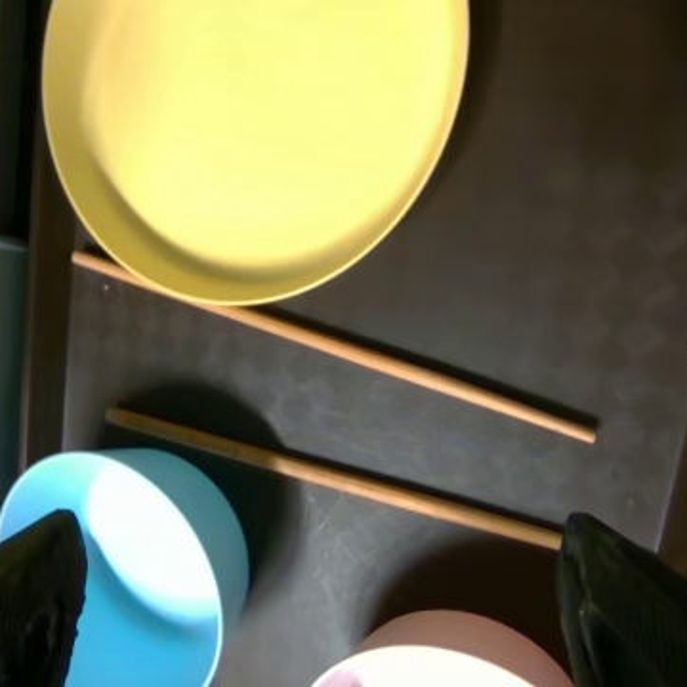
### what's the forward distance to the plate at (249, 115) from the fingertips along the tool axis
20.1 centimeters

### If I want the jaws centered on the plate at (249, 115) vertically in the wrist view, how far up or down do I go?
up 5.0 centimeters

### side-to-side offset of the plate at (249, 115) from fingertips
left 2.8 centimeters

